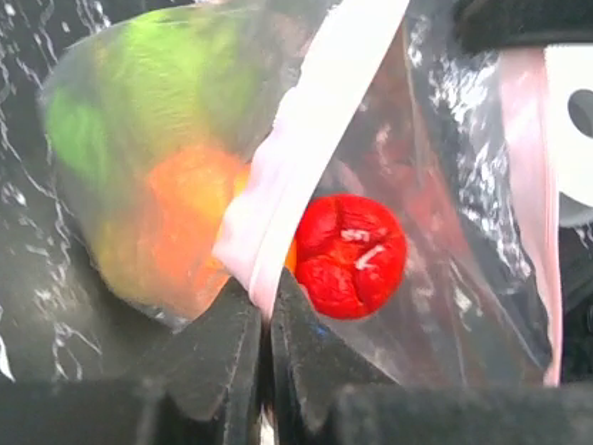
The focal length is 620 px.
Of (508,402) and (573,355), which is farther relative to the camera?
(573,355)

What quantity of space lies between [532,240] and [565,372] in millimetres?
470

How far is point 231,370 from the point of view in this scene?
83 millimetres

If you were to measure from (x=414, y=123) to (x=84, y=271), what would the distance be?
1.219ft

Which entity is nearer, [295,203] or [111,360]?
[295,203]

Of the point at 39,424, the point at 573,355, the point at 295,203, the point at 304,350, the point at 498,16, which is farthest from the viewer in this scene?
the point at 573,355

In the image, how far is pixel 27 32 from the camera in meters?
0.523

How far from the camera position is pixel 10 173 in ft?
1.607

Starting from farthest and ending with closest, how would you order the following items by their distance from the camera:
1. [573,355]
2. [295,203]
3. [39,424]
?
[573,355] > [295,203] > [39,424]

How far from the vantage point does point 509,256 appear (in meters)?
0.192

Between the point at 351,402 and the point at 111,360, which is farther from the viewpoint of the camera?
the point at 111,360

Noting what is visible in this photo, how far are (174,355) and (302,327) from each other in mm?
23

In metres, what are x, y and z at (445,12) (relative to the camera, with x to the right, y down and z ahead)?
(0.043, -0.061, 0.180)

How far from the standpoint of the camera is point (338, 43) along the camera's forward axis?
118 millimetres

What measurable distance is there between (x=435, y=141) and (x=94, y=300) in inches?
14.54

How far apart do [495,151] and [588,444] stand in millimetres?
167

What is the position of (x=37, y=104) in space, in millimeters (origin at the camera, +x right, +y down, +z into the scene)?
(-219, -99, 509)

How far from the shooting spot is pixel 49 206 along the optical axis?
493 millimetres

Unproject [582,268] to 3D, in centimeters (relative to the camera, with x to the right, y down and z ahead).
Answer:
(29.5, 4.8, 64.8)

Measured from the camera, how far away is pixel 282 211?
0.113 meters

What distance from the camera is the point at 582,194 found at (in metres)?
0.583

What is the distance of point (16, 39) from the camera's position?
518 millimetres

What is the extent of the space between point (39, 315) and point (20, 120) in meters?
0.163
